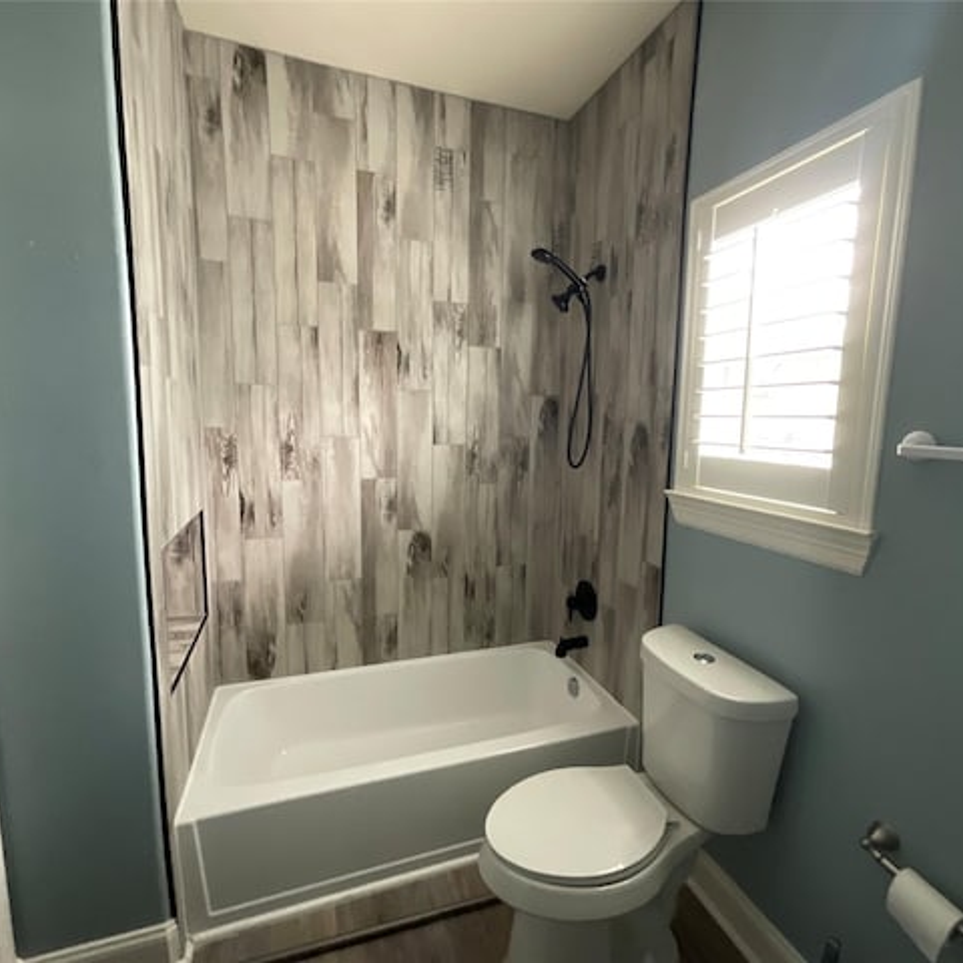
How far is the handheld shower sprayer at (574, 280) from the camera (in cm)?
204.7
